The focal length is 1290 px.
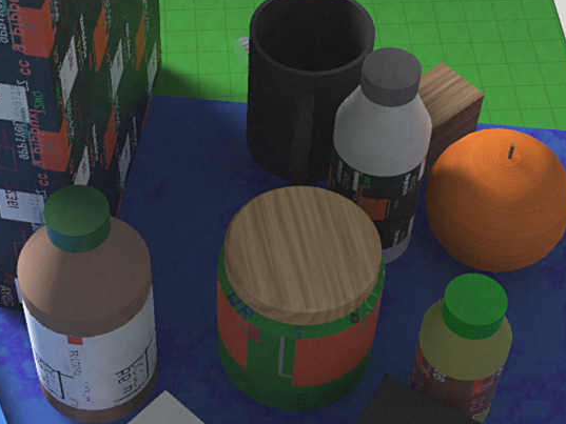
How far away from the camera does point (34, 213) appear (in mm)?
645

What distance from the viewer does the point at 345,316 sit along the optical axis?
2.071ft

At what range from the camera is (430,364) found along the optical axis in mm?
646

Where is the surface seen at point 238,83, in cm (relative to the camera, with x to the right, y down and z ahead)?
(-2.9, -8.3, 83.7)

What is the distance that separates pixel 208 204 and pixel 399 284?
0.409ft

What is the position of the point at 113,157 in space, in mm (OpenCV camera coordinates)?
(-96, -31, 728)

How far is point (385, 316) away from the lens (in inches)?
28.74

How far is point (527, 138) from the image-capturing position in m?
0.723

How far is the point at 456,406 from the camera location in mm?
662

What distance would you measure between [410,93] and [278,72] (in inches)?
3.68

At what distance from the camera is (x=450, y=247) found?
724mm

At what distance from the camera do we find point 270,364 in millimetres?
651

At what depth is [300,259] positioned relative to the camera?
0.632 m

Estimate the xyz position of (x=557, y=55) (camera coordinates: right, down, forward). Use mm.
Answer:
(182, -104, 864)

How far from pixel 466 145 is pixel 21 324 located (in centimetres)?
26.7

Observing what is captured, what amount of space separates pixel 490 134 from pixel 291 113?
0.369 feet
